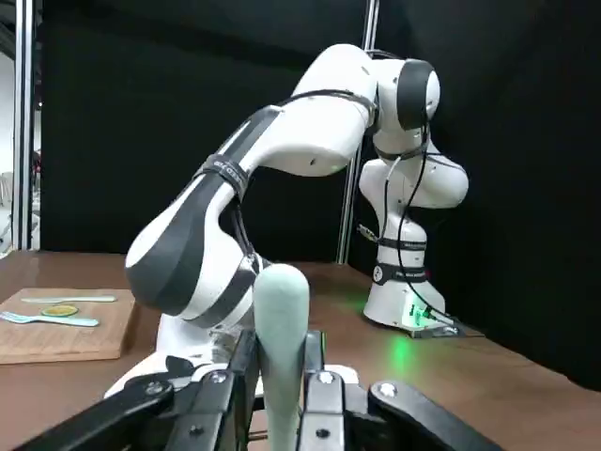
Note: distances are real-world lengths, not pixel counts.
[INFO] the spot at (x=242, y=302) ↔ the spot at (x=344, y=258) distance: 116.4 centimeters.
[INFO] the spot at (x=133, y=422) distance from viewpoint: 9.3 centimeters.
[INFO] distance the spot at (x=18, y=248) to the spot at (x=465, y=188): 132.2 centimeters.
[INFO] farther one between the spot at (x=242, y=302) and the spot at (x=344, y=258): The spot at (x=344, y=258).
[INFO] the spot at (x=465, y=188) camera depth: 80.2 centimeters.
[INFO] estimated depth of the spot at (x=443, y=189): 78.0 centimeters.
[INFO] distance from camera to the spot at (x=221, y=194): 36.3 centimeters.
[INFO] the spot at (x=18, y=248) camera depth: 115.2 centimeters.
